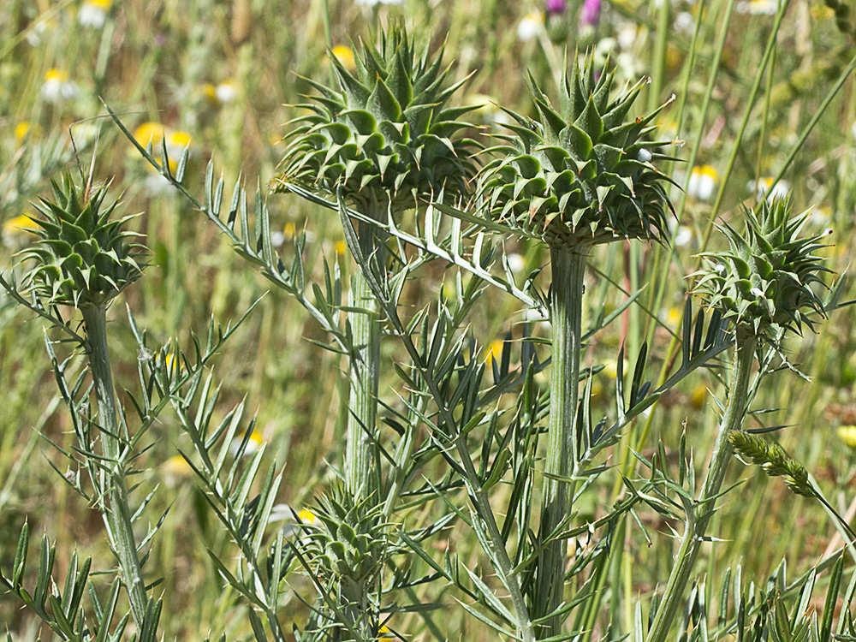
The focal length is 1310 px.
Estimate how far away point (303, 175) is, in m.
0.420
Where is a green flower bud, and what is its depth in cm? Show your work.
Location: (579, 166)
Edges: (477, 193), (667, 142)
Size in the image = sqrt((667 - 477)**2 + (193 - 142)**2) = 197 px
True size ~ 5.5 cm
Distance from the camera = focal length * true size / size in the image = 1310 * 5.5 / 197 = 36.6 cm
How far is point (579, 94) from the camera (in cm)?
36.5
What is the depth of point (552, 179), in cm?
36.1
